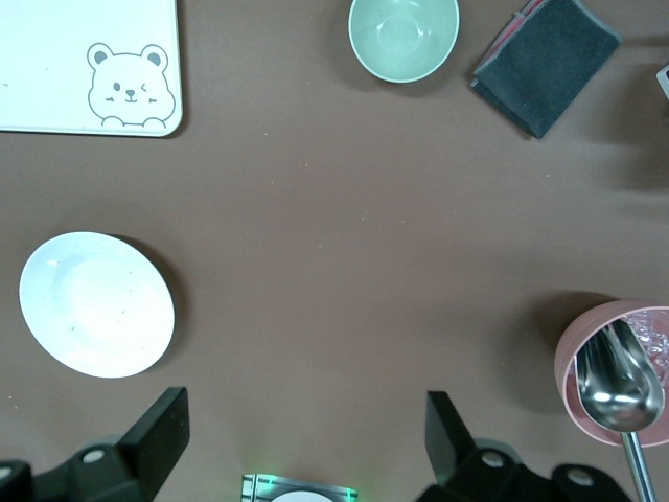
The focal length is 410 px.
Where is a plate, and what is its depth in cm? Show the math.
Position in the image: (96, 302)
Edges: (39, 247), (154, 362)
Apparent size = √((154 - 39)² + (362 - 247)²) = 163 px
Real size ≈ 22.5 cm
Depth = focal length · real size / apparent size = 410 · 22.5 / 163 = 56.6 cm
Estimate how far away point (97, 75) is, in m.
0.514
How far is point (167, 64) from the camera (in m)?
0.506
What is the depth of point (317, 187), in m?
0.541
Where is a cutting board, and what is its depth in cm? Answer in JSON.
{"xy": [89, 67], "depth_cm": 51.2}
